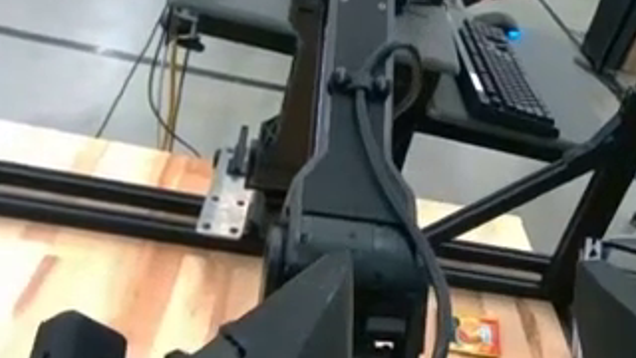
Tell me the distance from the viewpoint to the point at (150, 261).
28.3 inches.
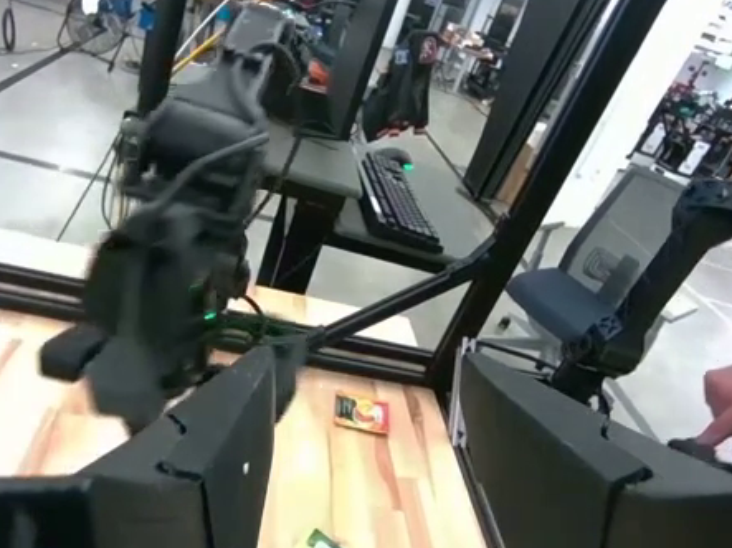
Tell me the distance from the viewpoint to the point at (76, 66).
158.1 inches.
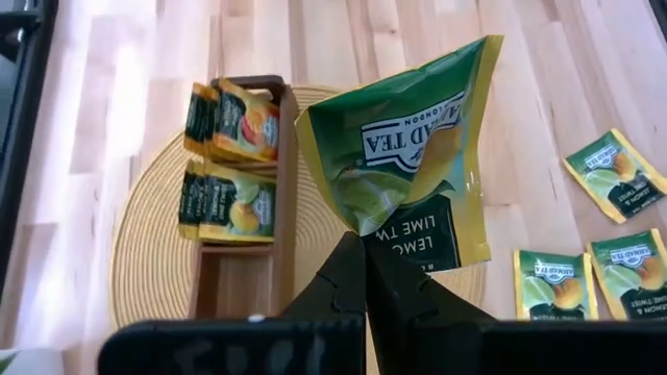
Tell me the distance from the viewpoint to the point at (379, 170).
3.6 inches.
